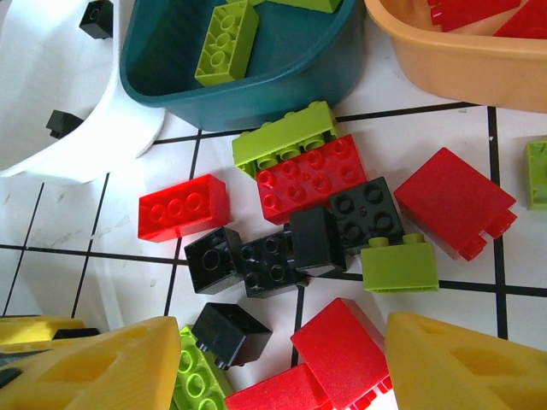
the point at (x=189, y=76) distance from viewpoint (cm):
27.6
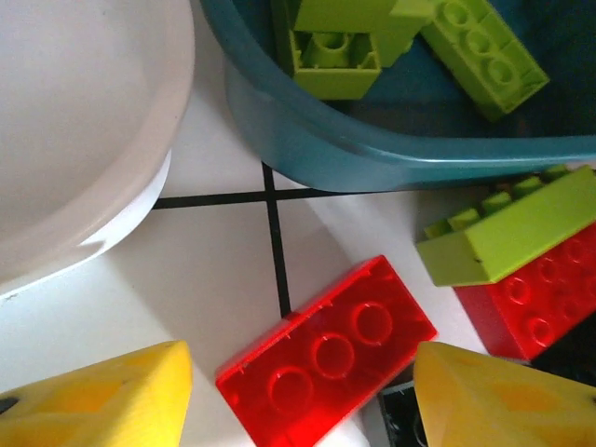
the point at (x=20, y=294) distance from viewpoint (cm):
11.3
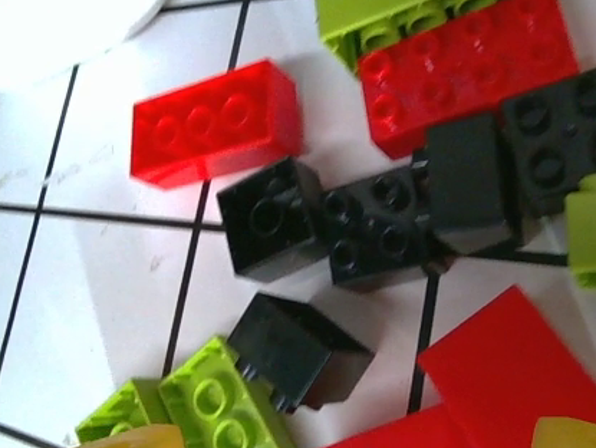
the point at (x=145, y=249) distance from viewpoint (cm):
24.2
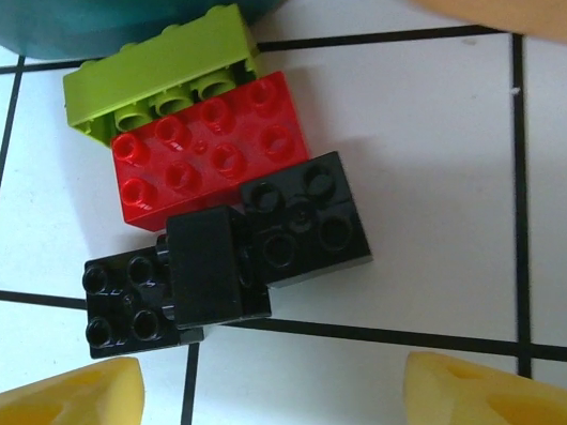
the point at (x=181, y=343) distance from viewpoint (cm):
12.5
